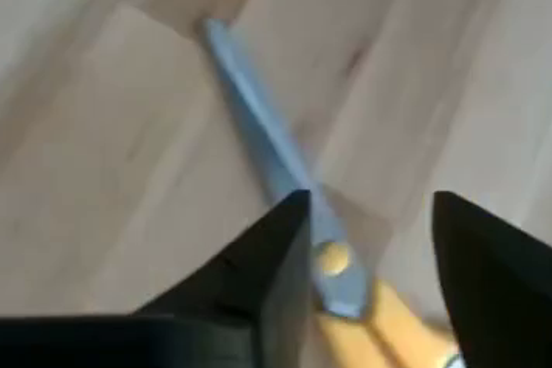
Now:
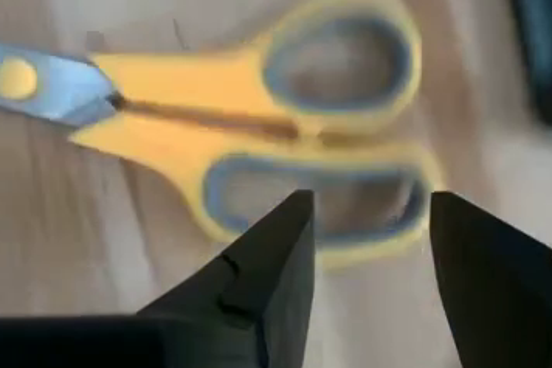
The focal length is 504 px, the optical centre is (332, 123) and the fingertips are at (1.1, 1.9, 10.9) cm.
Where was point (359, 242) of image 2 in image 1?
out of view
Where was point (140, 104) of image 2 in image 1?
[376, 329]
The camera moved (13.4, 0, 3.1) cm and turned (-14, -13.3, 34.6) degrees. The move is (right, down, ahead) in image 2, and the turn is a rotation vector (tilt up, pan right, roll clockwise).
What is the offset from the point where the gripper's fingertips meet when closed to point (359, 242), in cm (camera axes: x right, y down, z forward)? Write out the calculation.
Match in image 1: out of view, so can't triangulate
Depth ≈ 15.2 cm
Right of the camera = (x - centre x) · depth / focal length = (359 - 332) · 15.2 / 504 = 0.8 cm
Down from the camera = (y - centre y) · depth / focal length = (242 - 123) · 15.2 / 504 = 3.6 cm
Offset = (right, down, depth) - fingertips = (0.8, 3.6, 15.2) - (1.1, 1.9, 10.9) = (-0.3, 1.7, 4.3) cm
Between the fingers? no
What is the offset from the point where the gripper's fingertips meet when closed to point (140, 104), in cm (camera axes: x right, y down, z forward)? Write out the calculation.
Match in image 1: (376, 329)
Lens distortion: small
Without the rotation = (376, 329) rotated by (14, 13.3, -34.6) degrees = (563, 116)
Disparity in x = 563 - 140 = 423 px
Pixels from centre = 563 - 332 = 231 px
Depth = (focal length · move right - pixels from centre · move ahead) / disparity = (504 · 13.4 - 231 · 3.1) / 423 = (6753.6 - 716.1) / 423 = 6037.5 / 423 = 14.3 cm
Right of the camera = (x - centre x) · depth / focal length = (140 - 332) · 14.3 / 504 = -5.4 cm
Down from the camera = (y - centre y) · depth / focal length = (104 - 123) · 14.3 / 504 = -0.5 cm
Offset = (right, down, depth) - fingertips = (-5.4, -0.5, 14.3) - (1.1, 1.9, 10.9) = (-6.5, -2.4, 3.4) cm
Between the fingers? no
